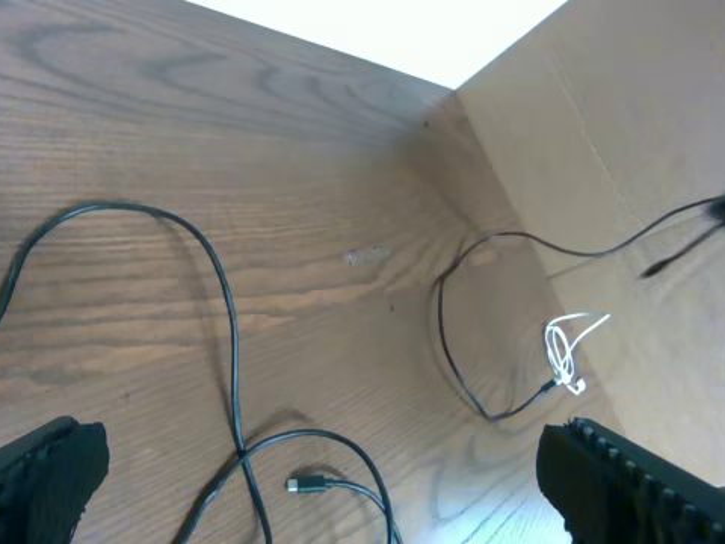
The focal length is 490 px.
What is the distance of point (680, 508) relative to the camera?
6.6cm

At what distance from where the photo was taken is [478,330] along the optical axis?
0.661 m

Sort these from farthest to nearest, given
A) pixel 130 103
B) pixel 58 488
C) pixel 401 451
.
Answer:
pixel 401 451 → pixel 130 103 → pixel 58 488

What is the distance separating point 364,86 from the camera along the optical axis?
0.716m

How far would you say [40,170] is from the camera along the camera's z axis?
31.1cm

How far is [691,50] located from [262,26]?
0.641 metres

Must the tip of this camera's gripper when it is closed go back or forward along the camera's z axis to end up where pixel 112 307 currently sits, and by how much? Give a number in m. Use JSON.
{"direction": "forward", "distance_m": 0.216}

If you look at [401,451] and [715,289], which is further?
[715,289]

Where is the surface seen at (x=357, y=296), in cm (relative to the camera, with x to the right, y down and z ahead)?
(-0.6, 2.6, 50.3)

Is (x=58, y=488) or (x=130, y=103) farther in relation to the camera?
(x=130, y=103)

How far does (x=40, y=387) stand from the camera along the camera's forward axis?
0.856 feet

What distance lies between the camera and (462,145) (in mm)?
903

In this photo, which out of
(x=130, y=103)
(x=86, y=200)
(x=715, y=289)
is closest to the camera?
(x=86, y=200)

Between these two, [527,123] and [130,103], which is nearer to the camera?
[130,103]

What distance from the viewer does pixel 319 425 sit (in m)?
0.398

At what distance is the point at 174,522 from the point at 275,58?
497 mm

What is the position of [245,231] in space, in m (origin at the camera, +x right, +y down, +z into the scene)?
(-0.103, -0.035, 0.426)

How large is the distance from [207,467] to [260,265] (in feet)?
0.569

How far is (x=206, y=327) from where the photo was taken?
358mm

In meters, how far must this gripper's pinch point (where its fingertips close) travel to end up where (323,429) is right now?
0.321

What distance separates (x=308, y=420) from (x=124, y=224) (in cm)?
20.6

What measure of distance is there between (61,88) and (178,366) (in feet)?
0.738

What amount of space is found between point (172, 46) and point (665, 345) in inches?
33.47

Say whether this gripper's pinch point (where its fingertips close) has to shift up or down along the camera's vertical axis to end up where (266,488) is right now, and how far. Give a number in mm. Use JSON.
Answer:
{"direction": "down", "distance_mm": 119}

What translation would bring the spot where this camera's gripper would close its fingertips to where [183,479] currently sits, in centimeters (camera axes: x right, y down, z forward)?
(-10.5, 9.7, 20.5)

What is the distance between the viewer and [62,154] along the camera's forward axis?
1.075ft

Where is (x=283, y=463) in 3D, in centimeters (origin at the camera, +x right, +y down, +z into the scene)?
(-5.9, 14.1, 35.8)
